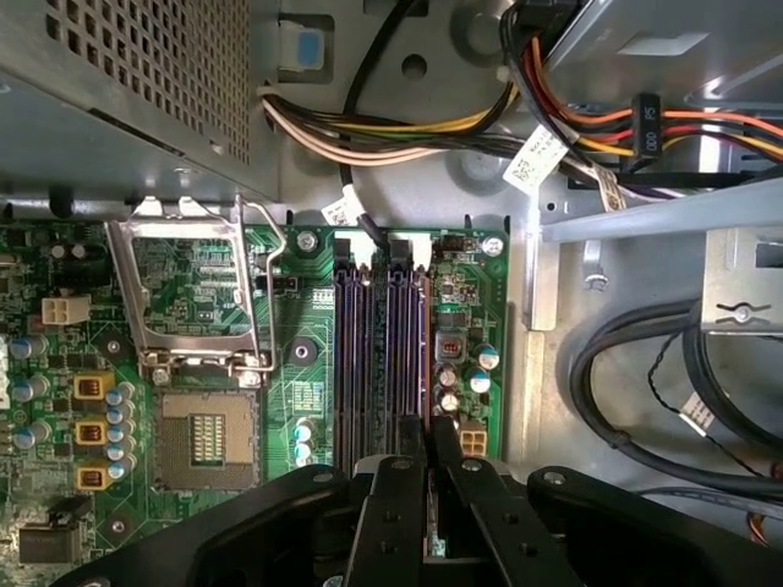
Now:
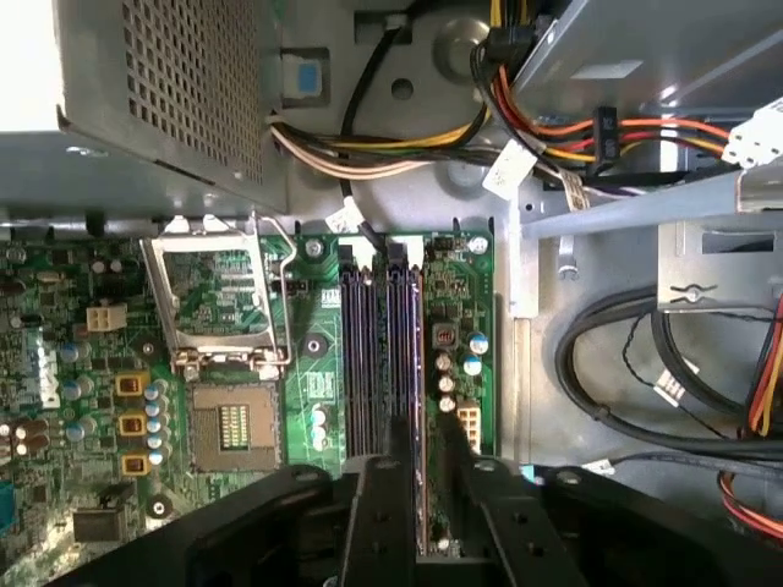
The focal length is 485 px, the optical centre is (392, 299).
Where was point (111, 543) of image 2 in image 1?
[62, 565]
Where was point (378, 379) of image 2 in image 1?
[373, 392]
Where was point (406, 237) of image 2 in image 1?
[412, 234]
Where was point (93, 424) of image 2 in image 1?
[47, 430]
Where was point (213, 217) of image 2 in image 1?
[190, 199]
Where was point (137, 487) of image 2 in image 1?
[95, 502]
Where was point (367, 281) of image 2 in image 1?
[365, 282]
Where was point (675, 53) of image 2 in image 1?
[752, 23]
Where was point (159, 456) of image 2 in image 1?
[120, 469]
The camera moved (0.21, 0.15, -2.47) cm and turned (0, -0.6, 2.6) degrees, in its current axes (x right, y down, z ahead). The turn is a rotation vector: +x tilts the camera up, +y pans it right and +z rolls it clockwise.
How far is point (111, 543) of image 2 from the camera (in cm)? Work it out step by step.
Same point in image 1: (62, 565)
Lens distortion: small
With the camera's turn undone = (62, 565) rotated by (0, 0.6, -2.6) degrees = (82, 578)
Parallax in y = 578 − 543 = 35 px
Pixels from centre = 578 − 299 = 279 px
Depth = (focal length × move down − pixels from centre × move ahead) ÷ parallax = (485 × 0.15 − 279 × (-2.47)) ÷ 35 = (72.75 − (-689.13)) ÷ 35 = 761.88 ÷ 35 = 21.8 cm
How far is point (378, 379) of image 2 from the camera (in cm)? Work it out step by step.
Same point in image 1: (373, 392)
Lens distortion: small
With the camera's turn undone = (373, 392) rotated by (0, 0.6, -2.6) degrees = (382, 393)
Parallax in y = 393 − 379 = 14 px
Pixels from centre = 393 − 299 = 94 px
Depth = (focal length × move down − pixels from centre × move ahead) ÷ parallax = (485 × 0.15 − 94 × (-2.47)) ÷ 14 = (72.75 − (-232.18)) ÷ 14 = 304.93 ÷ 14 = 21.8 cm
